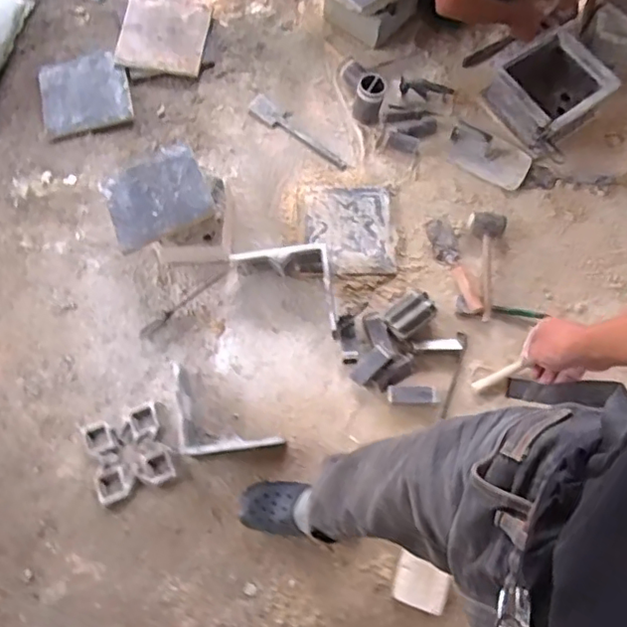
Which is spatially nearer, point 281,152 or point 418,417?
point 418,417

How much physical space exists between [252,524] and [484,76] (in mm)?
1296

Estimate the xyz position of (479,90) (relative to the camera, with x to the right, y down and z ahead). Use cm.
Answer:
(45.4, -60.9, 165.1)

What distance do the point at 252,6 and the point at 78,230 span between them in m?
0.83

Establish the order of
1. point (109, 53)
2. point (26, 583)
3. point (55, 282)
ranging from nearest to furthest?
point (26, 583)
point (55, 282)
point (109, 53)

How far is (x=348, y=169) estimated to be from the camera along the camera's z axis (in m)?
1.60

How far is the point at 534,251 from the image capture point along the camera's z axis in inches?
61.58

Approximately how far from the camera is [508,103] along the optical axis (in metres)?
1.62

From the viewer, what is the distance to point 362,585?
1.29 m

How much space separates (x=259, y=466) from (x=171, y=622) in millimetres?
399

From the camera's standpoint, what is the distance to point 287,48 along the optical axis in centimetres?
171.1

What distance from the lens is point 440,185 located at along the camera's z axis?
158.9 centimetres

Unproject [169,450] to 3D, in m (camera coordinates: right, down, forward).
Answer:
(-0.343, 0.327, 1.357)

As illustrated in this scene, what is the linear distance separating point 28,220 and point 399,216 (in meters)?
0.99

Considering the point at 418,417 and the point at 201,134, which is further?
the point at 201,134

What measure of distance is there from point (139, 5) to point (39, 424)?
3.930 feet

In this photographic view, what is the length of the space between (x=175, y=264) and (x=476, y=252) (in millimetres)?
783

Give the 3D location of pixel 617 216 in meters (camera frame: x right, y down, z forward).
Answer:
(0.808, -0.257, 1.601)

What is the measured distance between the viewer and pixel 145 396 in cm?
139.8

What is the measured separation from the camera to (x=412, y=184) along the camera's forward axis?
1.59m

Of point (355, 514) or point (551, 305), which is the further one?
point (551, 305)

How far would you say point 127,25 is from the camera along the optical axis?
1652 millimetres

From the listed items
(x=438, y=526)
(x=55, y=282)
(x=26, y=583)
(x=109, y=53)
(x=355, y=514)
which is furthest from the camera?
(x=109, y=53)
